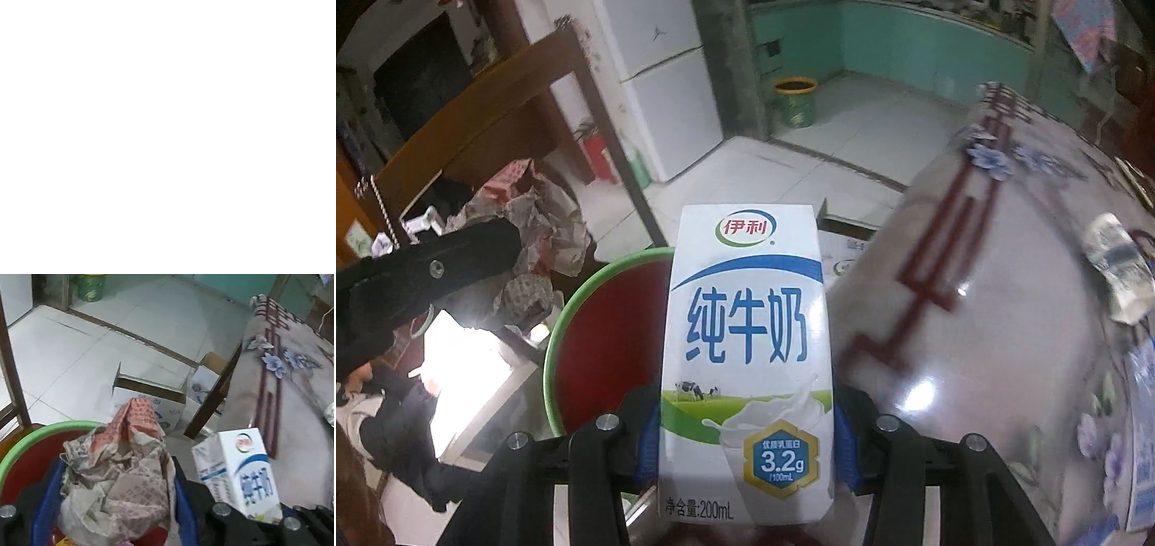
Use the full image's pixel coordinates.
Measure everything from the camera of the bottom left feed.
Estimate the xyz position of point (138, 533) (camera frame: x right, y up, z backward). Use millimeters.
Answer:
(-11, -54, -98)

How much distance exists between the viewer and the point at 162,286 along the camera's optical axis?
2.195 m

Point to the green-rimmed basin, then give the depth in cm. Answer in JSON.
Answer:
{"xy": [5, 469], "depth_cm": 24.5}

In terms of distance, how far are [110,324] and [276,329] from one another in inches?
51.01

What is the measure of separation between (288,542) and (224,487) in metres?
0.108

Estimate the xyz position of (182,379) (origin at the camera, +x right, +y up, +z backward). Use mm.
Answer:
(93, 175, -1455)

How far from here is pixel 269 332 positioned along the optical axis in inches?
20.40

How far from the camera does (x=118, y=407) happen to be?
1.093 meters

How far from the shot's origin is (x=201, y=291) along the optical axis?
2.377m

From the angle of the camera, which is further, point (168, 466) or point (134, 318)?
point (134, 318)

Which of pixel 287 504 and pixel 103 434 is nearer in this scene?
pixel 103 434

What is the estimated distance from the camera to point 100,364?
4.395ft

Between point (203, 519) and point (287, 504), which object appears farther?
point (287, 504)

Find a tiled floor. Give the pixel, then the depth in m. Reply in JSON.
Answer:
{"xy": [97, 340], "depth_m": 1.457}

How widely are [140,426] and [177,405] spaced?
951mm

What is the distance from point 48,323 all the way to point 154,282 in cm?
124.9

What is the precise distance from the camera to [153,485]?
0.103m

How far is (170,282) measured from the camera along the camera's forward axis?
2.318 m

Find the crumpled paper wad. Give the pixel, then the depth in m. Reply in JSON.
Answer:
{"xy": [117, 481], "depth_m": 0.102}

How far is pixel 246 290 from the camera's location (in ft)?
7.588
